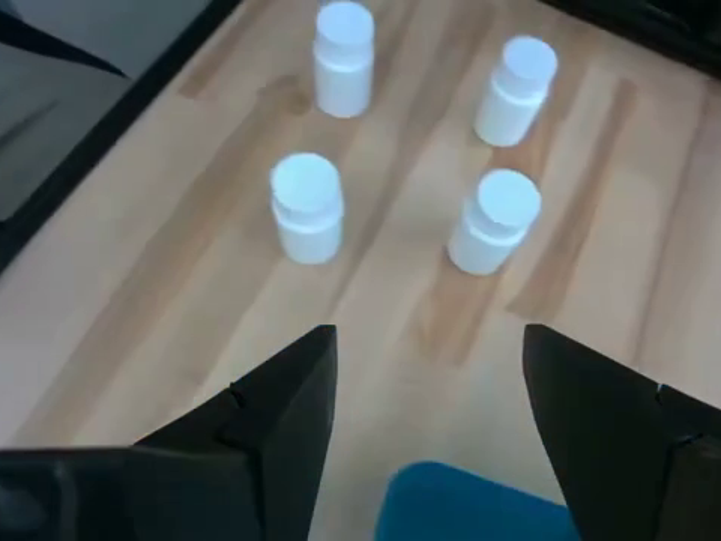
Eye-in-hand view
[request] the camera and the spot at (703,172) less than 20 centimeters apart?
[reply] No
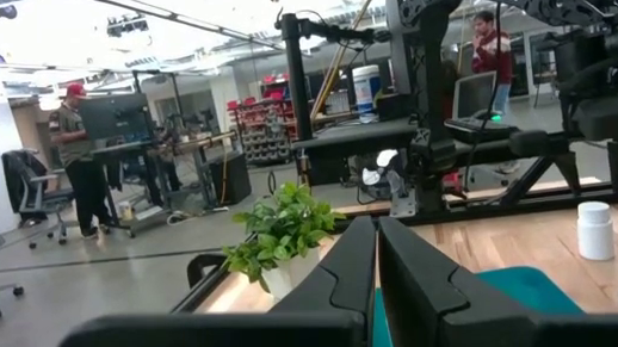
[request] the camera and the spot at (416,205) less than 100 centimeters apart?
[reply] Yes
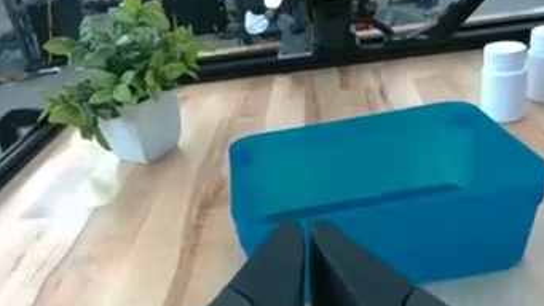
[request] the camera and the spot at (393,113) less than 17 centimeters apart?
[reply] No
